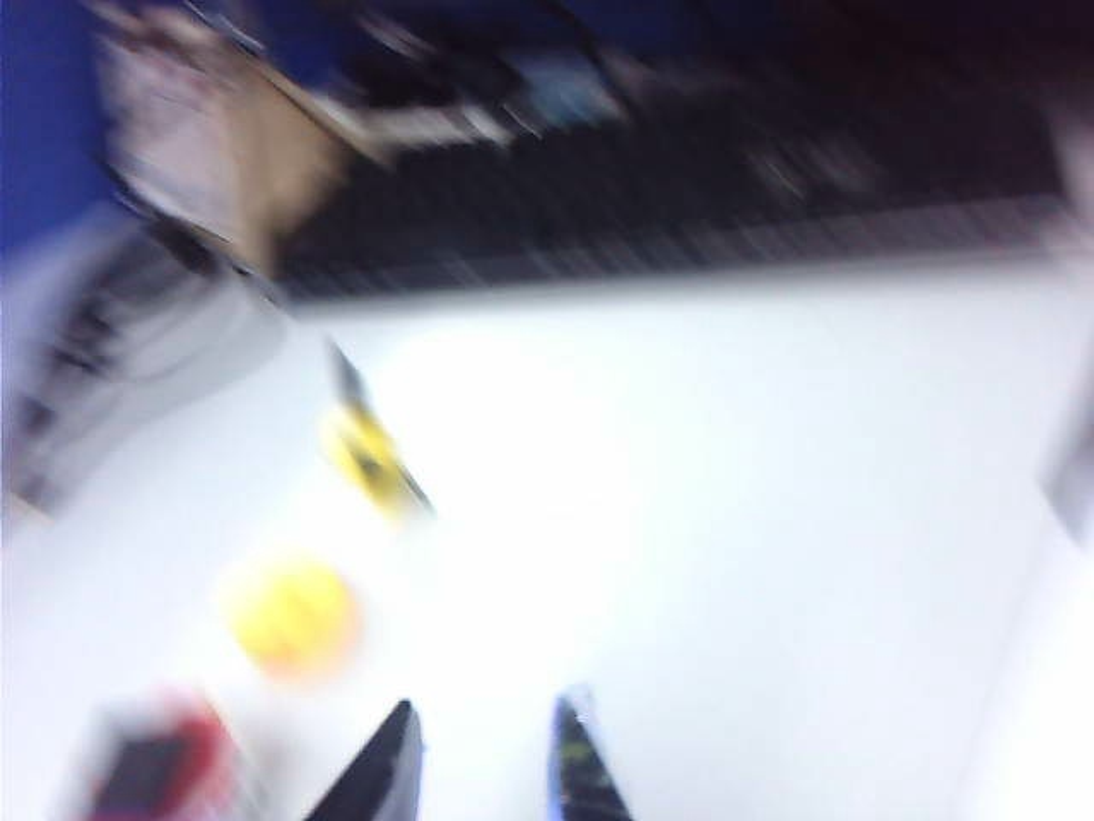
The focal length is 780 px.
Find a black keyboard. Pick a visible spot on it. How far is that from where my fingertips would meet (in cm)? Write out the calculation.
Where the fingertips would meet: pixel (484, 710), depth ≈ 9.6 cm
Black keyboard: pixel (723, 183), depth ≈ 42.2 cm
Forward = object depth - fingertip depth = 42.2 - 9.6 = 32.6 cm
Right of the fingertips ≈ 9.9 cm
Down from the fingertips ≈ -15.9 cm
Straight-line distance = √(forward² + right² + down²) = √(32.6² + 9.9² + (-15.9)²) = 37.6 cm
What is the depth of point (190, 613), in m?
0.357
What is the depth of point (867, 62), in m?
0.462
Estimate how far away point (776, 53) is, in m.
0.497
